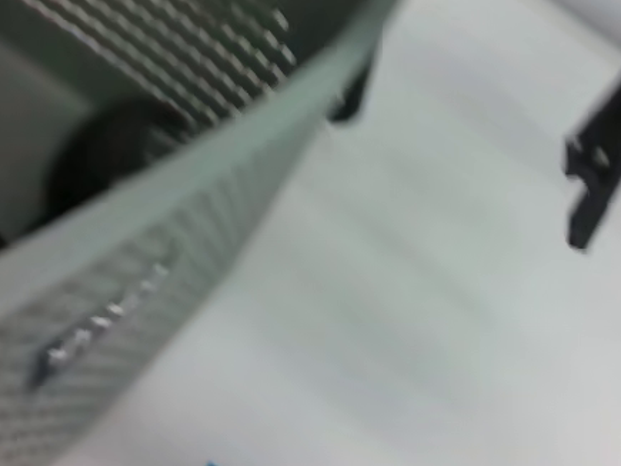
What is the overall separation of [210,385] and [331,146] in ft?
0.670

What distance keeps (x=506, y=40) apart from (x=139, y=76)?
1.346ft

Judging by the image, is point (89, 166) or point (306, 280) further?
point (306, 280)

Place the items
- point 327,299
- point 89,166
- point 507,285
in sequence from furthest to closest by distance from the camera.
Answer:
point 507,285, point 327,299, point 89,166

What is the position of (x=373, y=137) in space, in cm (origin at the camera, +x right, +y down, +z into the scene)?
(3.9, -5.9, 54.5)

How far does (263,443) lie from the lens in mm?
350

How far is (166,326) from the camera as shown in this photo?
0.317m

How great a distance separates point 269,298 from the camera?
1.341 ft

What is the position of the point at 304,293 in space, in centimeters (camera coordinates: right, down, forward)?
(-0.3, 3.0, 42.1)

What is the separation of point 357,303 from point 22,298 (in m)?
0.286

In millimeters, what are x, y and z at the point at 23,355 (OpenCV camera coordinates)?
(-64, 28, 197)

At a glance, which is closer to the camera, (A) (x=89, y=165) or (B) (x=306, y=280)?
(A) (x=89, y=165)

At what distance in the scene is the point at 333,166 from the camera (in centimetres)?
50.6

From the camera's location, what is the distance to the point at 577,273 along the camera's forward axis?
0.536 meters

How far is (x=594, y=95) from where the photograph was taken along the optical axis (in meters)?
0.739

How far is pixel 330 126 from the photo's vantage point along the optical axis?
1.750 feet

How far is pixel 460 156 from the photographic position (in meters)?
0.575

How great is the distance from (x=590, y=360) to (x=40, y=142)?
0.309 m

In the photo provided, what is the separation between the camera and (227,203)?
0.914 feet

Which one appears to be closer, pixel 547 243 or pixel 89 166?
pixel 89 166

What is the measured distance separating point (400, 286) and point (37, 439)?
0.791 feet

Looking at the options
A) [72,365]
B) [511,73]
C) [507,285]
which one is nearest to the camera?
[72,365]

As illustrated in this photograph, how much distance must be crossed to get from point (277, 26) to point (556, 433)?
23.6cm
